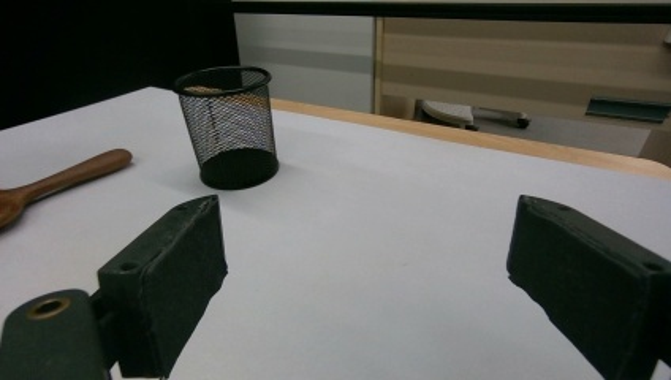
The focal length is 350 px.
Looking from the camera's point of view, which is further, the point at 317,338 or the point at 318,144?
the point at 318,144

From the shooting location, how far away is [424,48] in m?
1.365

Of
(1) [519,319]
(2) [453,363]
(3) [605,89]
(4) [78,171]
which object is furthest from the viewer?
(3) [605,89]

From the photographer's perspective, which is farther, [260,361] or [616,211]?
[616,211]

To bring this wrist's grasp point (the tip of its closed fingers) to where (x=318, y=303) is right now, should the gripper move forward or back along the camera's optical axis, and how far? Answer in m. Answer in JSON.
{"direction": "forward", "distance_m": 0.104}

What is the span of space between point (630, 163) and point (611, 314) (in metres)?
0.452

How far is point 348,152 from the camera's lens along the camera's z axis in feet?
1.303

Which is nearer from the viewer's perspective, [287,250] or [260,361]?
[260,361]

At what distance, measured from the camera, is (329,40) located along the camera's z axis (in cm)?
149.9

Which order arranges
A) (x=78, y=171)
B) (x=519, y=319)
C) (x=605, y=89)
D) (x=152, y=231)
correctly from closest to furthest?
(x=152, y=231) < (x=519, y=319) < (x=78, y=171) < (x=605, y=89)

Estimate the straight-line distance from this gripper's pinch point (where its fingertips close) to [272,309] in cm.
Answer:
13.0

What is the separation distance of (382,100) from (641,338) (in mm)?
1583

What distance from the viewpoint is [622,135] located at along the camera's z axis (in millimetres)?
1819

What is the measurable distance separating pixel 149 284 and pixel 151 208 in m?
0.283

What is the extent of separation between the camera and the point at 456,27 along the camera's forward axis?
4.158ft

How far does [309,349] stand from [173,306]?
0.448 ft

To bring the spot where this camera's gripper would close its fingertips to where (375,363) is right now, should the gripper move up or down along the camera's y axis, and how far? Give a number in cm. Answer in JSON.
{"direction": "down", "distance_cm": 8.6}

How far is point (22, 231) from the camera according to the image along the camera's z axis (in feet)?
0.942

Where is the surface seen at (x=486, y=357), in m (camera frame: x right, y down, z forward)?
(0.081, 0.090, 0.183)

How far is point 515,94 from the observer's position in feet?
4.265

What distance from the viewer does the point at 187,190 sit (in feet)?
1.101

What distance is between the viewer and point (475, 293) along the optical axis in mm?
219

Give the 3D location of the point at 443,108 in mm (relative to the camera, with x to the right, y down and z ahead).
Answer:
(617, -456, 1935)

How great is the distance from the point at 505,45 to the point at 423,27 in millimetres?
307

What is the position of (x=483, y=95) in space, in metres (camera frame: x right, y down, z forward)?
(0.590, -0.370, 1.357)

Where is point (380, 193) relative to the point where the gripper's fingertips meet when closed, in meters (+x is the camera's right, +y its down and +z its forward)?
(0.034, -0.002, 0.210)
